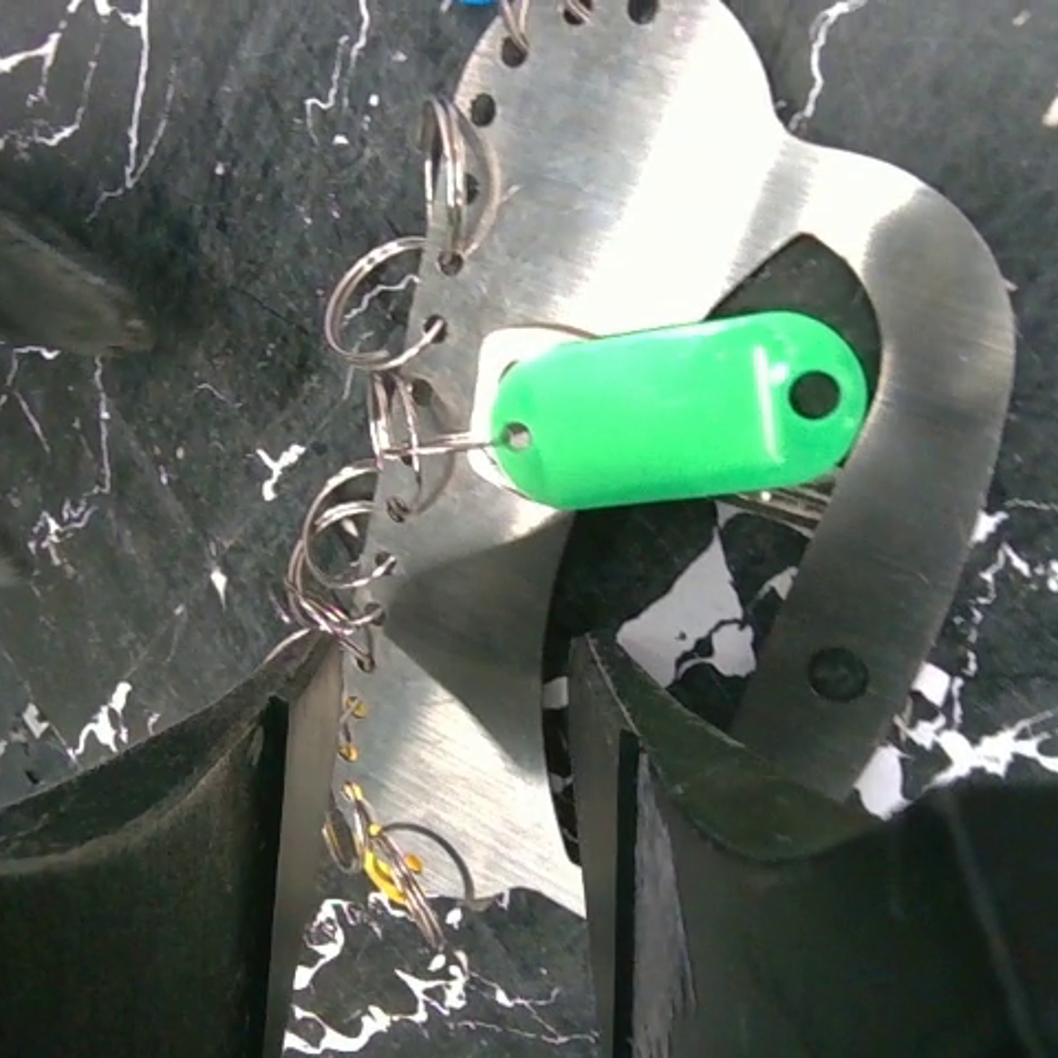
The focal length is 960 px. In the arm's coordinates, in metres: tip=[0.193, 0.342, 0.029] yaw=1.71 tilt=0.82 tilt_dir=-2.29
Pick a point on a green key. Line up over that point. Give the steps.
Green key: at (702, 408)
Going straight down, the gripper lands at: (490, 629)
Gap right in the image ≈ 0.038 m
Gap up in the image ≈ 0.040 m
Image right, in the arm's axes = (cos(yaw), sin(yaw)) = (cos(1.71), sin(1.71)) = (-0.139, 0.990)
Image up, in the arm's axes = (-sin(yaw), cos(yaw)) = (-0.990, -0.139)
Move = gap right × image right + gap up × image up = 0.038 × (-0.139, 0.990) + 0.040 × (-0.990, -0.139) = (-0.045, 0.032) m
New position = tip + move = (0.193, 0.342) + (-0.045, 0.032) = (0.148, 0.374) m
Length of the move = √((-0.045)² + 0.032²) = 0.055 m
Lined up already (within 0.02 m)? 0.055 ≥ 0.02, so no
